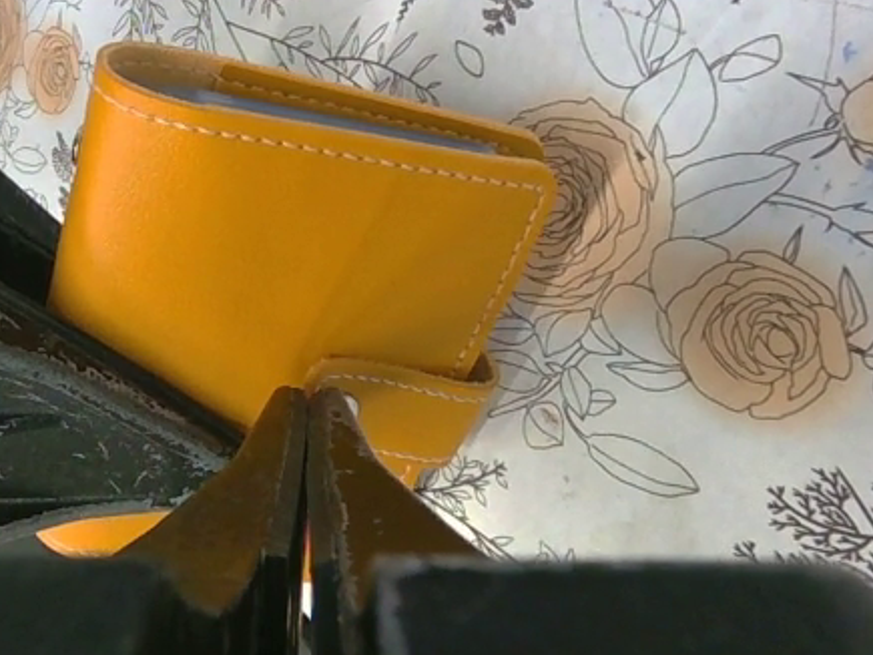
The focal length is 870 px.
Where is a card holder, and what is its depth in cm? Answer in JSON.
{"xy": [275, 252], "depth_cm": 13.4}
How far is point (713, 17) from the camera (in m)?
0.143
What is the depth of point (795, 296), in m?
0.136
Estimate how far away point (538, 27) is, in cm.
16.3
